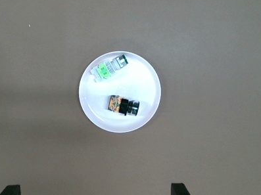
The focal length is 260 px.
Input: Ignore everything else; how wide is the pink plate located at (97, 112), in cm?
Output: about 18.4 cm
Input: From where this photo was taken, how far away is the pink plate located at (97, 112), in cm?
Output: about 58.6 cm
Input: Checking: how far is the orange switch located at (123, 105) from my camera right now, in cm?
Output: about 55.9 cm
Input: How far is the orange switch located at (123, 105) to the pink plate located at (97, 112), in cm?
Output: about 6.6 cm
